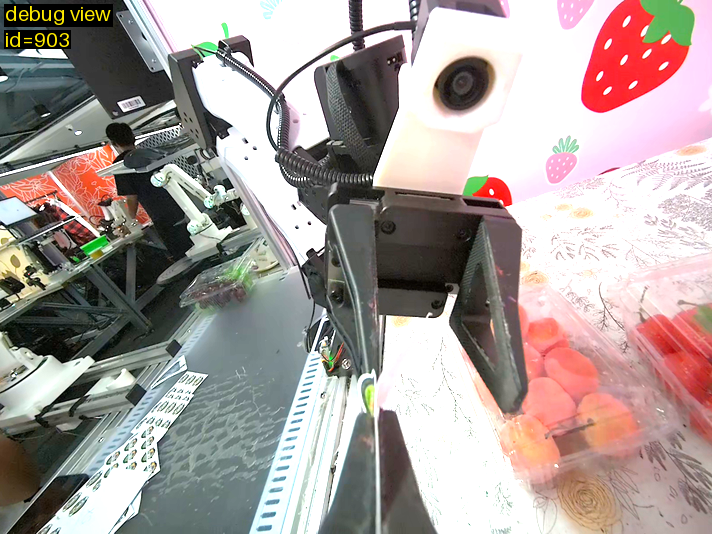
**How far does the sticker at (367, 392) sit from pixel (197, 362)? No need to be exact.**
67 cm.

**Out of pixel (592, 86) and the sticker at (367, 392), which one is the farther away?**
Pixel (592, 86).

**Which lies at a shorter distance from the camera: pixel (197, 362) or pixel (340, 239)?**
Pixel (340, 239).

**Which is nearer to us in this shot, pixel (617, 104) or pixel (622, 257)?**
Pixel (622, 257).

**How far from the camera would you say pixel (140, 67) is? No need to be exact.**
72 cm.

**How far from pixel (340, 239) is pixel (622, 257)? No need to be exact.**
46 cm.

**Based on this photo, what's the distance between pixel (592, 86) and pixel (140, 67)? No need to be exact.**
98 cm.

